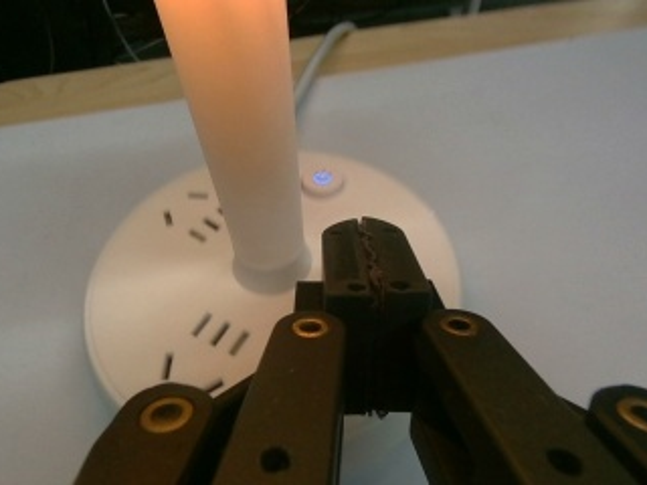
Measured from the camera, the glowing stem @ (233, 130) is 0.090m away.
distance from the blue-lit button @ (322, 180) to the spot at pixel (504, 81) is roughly 0.160m
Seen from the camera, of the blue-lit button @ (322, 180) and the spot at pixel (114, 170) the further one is the spot at pixel (114, 170).
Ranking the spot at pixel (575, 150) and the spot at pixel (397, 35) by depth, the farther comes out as the spot at pixel (397, 35).
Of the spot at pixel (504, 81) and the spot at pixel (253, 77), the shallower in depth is the spot at pixel (253, 77).
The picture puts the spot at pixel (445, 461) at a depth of 0.069m.
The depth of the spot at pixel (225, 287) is 0.133m.
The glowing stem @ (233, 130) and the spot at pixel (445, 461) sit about 0.072m from each other.
